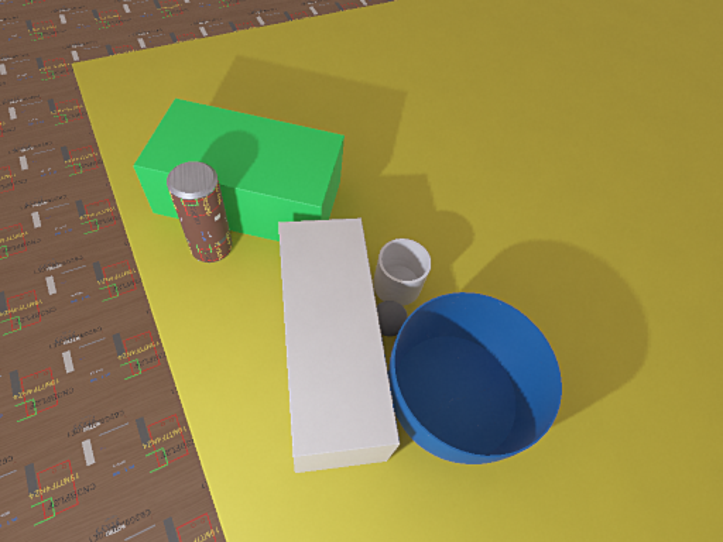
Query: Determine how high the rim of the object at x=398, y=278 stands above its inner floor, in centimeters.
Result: 5.6
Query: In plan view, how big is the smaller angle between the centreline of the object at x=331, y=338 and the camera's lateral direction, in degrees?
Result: 82
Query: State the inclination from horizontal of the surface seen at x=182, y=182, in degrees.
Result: 1
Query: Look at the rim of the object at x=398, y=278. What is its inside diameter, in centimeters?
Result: 5.7
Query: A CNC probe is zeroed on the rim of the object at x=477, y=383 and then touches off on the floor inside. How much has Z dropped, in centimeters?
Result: 8.6
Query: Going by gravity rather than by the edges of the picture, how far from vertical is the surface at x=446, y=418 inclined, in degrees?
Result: 90
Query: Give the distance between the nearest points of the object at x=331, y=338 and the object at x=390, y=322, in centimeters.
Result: 0.5
